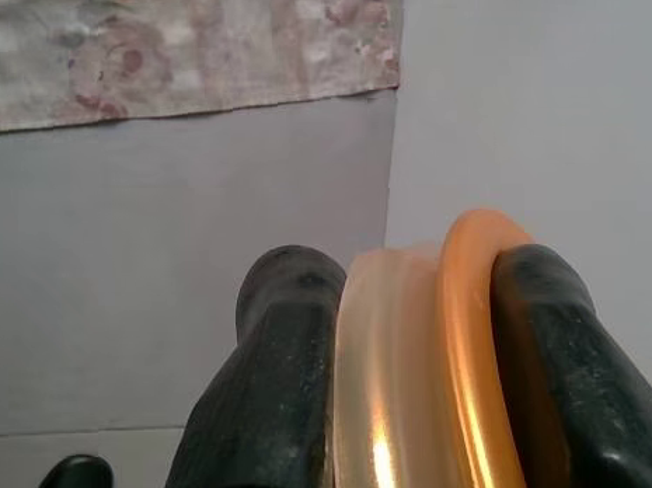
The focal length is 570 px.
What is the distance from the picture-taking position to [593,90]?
463 millimetres

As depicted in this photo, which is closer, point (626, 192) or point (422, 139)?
point (626, 192)

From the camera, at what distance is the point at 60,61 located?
611mm

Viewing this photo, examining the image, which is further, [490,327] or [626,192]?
[626,192]

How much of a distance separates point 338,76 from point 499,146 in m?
0.257

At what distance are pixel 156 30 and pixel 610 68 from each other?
1.552ft

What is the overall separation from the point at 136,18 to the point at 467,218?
0.639 m

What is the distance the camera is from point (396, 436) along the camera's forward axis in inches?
2.46

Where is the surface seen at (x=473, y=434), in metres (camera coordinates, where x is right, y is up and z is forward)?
(0.016, -0.021, 0.060)

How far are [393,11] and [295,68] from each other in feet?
0.549

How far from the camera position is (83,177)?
624mm

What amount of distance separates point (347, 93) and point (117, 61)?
27.3 centimetres

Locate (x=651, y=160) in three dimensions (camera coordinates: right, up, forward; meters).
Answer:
(0.248, 0.064, 0.409)

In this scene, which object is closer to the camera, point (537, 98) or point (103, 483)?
point (537, 98)

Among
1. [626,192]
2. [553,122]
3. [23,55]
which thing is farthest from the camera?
[23,55]

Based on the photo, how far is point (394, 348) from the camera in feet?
0.227

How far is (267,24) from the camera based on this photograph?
689 millimetres

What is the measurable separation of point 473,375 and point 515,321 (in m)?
0.010

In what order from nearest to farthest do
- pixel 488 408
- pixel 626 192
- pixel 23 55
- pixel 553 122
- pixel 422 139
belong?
pixel 488 408 → pixel 626 192 → pixel 553 122 → pixel 23 55 → pixel 422 139

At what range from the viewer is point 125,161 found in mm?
637

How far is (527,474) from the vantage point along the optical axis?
0.203 feet

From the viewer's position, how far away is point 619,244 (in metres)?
0.428

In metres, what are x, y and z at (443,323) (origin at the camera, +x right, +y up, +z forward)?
(0.015, -0.010, 0.069)
